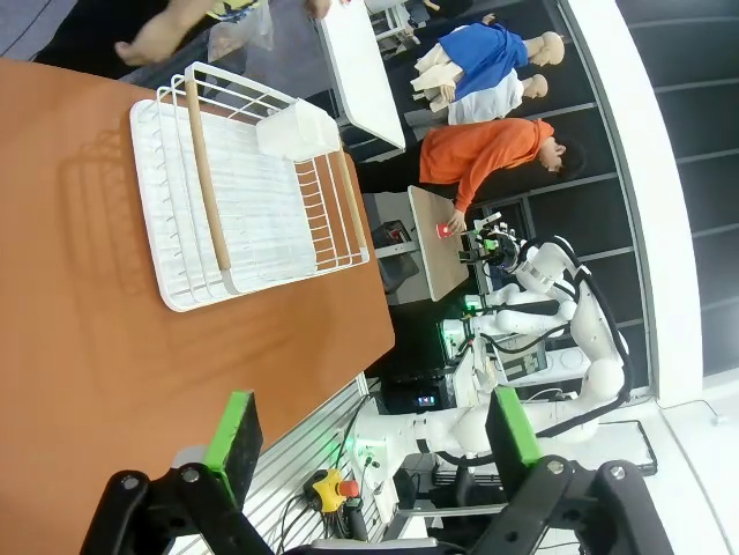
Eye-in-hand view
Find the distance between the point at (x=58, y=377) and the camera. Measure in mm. About 346 millimetres
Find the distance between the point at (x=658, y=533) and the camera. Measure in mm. About 70 millimetres
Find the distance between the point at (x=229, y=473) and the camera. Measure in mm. About 104 millimetres
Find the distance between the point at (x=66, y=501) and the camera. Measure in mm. About 310 millimetres
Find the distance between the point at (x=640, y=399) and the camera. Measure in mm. About 4185 millimetres
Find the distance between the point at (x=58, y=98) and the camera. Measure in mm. About 376 millimetres
